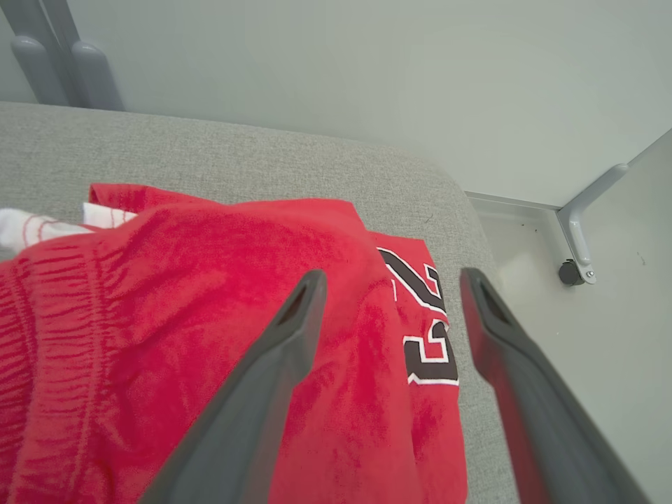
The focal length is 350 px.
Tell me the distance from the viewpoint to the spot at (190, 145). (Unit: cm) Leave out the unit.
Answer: 28.1
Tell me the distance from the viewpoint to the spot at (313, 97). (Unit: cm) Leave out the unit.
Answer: 55.6
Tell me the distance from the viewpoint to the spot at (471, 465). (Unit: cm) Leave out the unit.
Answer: 20.5
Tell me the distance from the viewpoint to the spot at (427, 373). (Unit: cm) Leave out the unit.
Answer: 20.5
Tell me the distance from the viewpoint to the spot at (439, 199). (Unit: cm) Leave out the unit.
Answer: 32.9
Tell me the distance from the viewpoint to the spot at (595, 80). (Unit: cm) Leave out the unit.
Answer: 50.5
